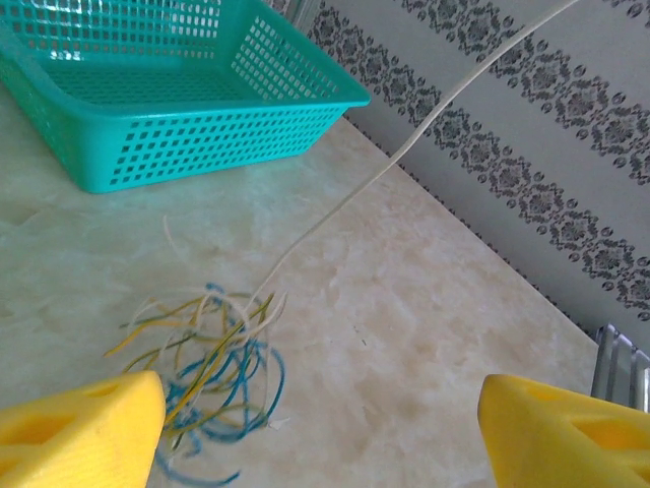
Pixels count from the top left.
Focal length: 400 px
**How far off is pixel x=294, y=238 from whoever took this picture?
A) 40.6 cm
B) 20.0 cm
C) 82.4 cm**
A)

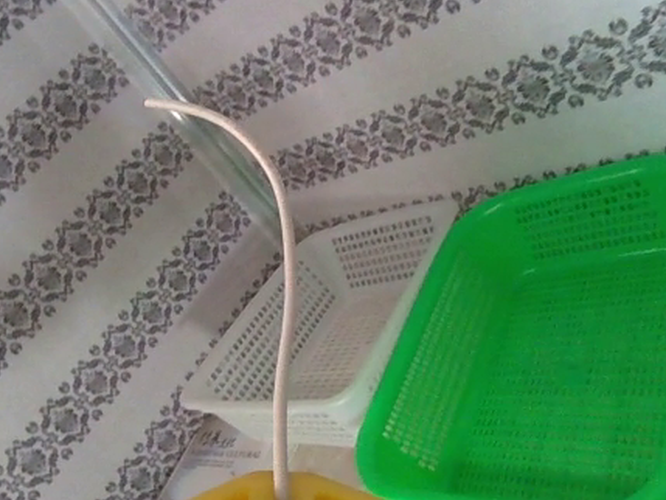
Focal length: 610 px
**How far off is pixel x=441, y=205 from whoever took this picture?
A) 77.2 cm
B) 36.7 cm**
A)

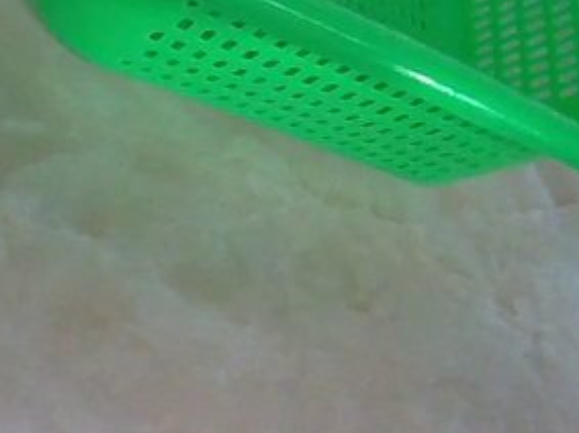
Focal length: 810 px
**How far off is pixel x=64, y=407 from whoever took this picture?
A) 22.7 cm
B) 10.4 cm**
A)

